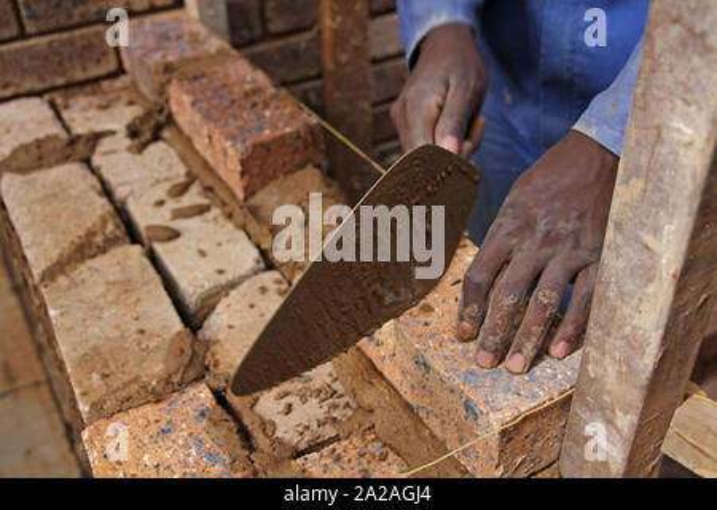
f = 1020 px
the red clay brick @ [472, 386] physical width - 12.3 cm
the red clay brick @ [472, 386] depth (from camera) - 77.2 cm
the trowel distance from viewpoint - 79.2 cm
